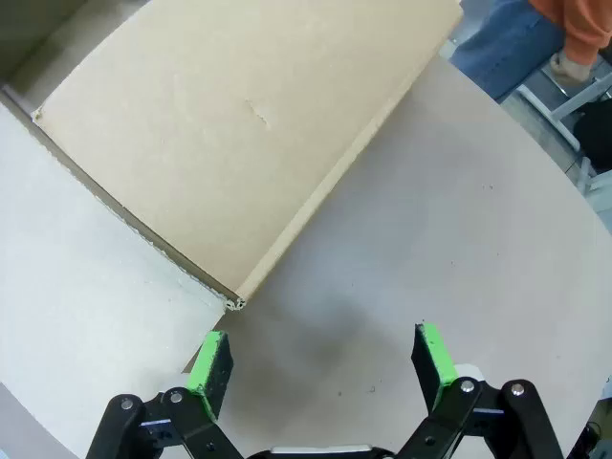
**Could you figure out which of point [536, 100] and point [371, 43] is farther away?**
point [536, 100]

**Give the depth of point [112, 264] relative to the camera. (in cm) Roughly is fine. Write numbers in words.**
fifteen centimetres

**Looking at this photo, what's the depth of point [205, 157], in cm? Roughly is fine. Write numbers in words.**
thirteen centimetres

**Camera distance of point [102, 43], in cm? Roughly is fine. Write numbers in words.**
eleven centimetres

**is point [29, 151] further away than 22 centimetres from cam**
nope

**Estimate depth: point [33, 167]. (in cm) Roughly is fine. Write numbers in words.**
fourteen centimetres

